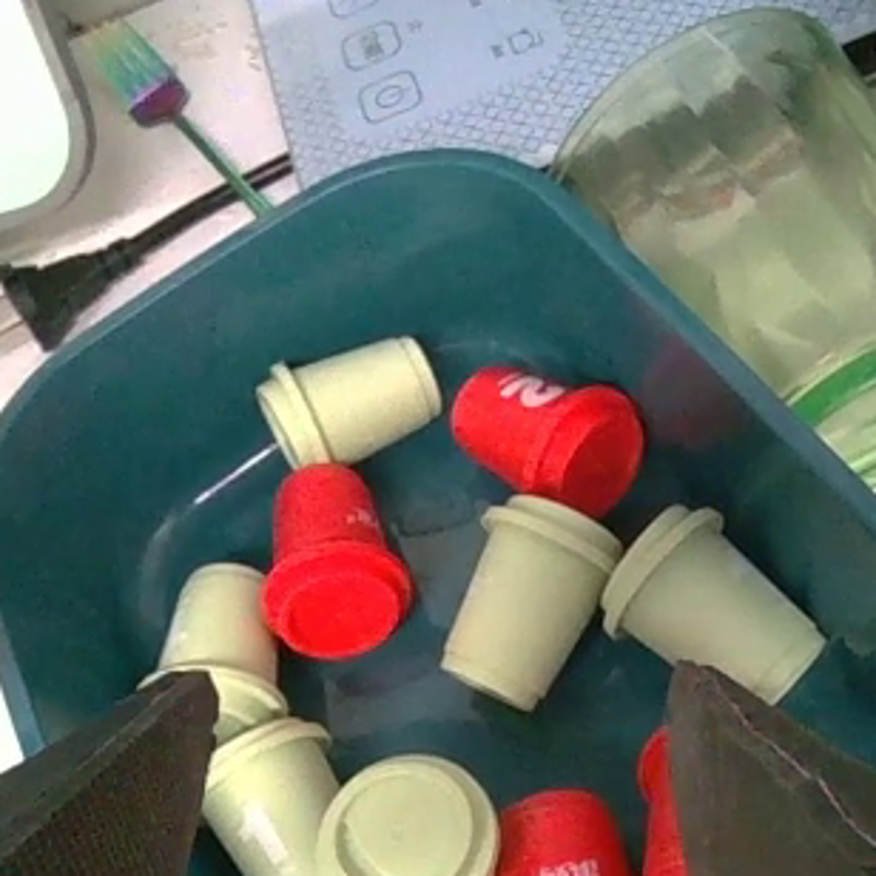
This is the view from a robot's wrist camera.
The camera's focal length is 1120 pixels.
The red pod at (339, 590): how long in centimetres? No need to be exact. Just the number. 5
Wider than 1.6cm? I mean the red pod at (339, 590). Return a boolean. true
Measure how far the dark teal plastic storage basket at (132, 467) and the red pod at (339, 590) are from each other. [centimetres] No need to be exact. Just the number. 8
